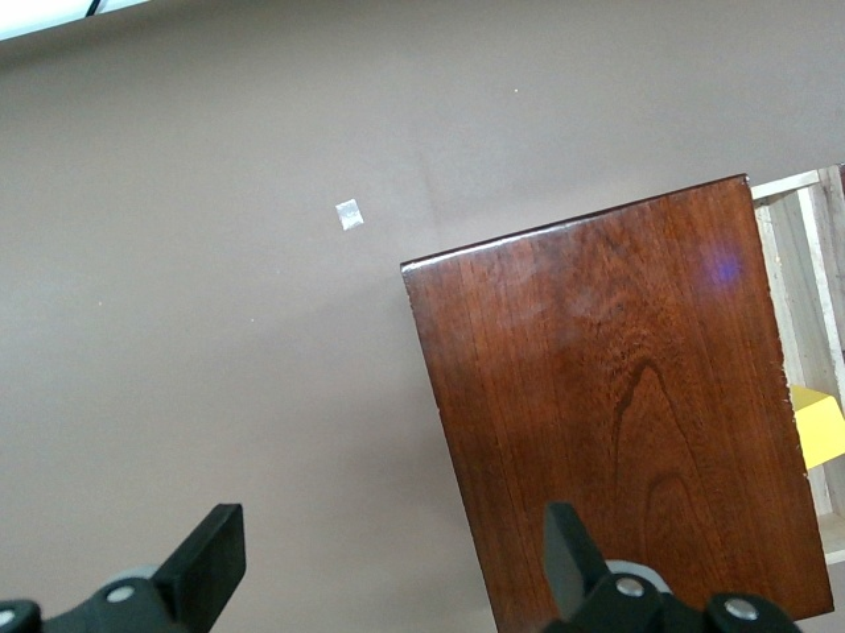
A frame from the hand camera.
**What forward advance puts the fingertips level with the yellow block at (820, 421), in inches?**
10.1 in or so.

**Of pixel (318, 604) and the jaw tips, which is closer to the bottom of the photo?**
Pixel (318, 604) is closer to the bottom edge than the jaw tips.

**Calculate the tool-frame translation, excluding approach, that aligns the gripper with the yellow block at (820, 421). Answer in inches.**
It's 13.3 in to the right and 1.7 in down.

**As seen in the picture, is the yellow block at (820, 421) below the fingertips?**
No.

